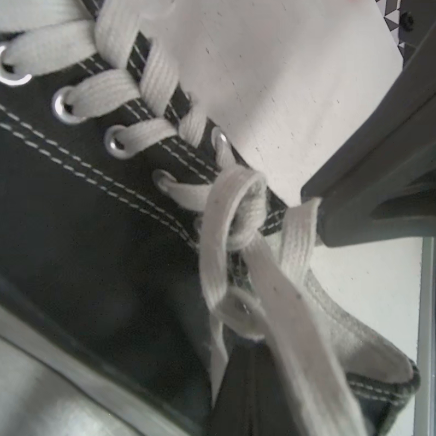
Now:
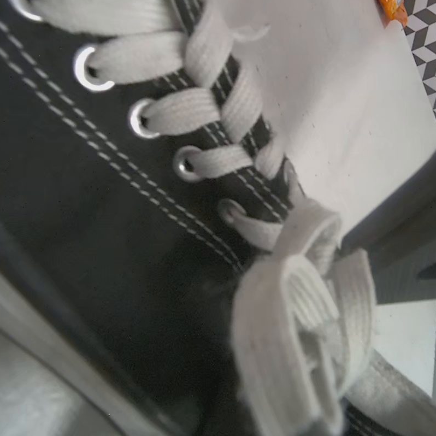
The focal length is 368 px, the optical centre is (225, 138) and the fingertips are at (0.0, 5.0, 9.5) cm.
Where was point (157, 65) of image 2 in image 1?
[69, 53]
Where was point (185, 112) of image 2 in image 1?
[102, 93]
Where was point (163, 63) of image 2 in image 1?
[74, 50]
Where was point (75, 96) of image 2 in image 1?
out of view
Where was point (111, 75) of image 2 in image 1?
[27, 69]
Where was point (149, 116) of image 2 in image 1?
[71, 102]
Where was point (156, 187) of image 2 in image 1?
[91, 167]
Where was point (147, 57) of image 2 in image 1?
[58, 47]
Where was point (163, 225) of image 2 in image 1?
[103, 202]
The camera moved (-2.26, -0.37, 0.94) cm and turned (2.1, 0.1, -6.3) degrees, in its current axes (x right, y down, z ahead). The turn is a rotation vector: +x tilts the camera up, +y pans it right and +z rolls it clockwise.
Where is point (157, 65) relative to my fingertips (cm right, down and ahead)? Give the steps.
In image 1: (69, 53)
Lens distortion: small
With the camera's turn undone = (69, 53) rotated by (-2.1, -0.1, 6.3) degrees = (79, 51)
Parallax in x = 79 - 157 = -78 px
Pixels from centre = 79 - 225 = -146 px
Depth = (focal length * move right - pixels from centre * move ahead) / parallax = (368 * (-2.26) - (-146) * 0.94) / (-78) = (-831.68 - (-137.24)) / (-78) = -694.44 / (-78) = 8.9 cm
Right of the camera = (x - centre x) * depth / focal length = (157 - 225) * 8.9 / 368 = -1.6 cm
Down from the camera = (y - centre y) * depth / focal length = (65 - 138) * 8.9 / 368 = -1.8 cm
Offset = (right, down, depth) - fingertips = (-1.6, -1.8, 8.9) - (0.0, 5.0, 9.5) = (-1.6, -6.8, -0.6) cm
Would the fingertips close on that exact spot? no
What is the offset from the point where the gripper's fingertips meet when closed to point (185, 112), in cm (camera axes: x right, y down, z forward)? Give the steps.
In image 1: (102, 93)
Lens distortion: small
With the camera's turn undone = (102, 93) rotated by (-2.1, -0.1, 6.3) degrees = (107, 93)
Parallax in x = 107 - 185 = -78 px
Pixels from centre = 107 - 225 = -118 px
Depth = (focal length * move right - pixels from centre * move ahead) / parallax = (368 * (-2.26) - (-118) * 0.94) / (-78) = (-831.68 - (-110.92)) / (-78) = -720.76 / (-78) = 9.2 cm
Right of the camera = (x - centre x) * depth / focal length = (185 - 225) * 9.2 / 368 = -1.0 cm
Down from the camera = (y - centre y) * depth / focal length = (112 - 138) * 9.2 / 368 = -0.7 cm
Offset = (right, down, depth) - fingertips = (-1.0, -0.7, 9.2) - (0.0, 5.0, 9.5) = (-1.0, -5.7, -0.3) cm
Would the fingertips close on that exact spot? no
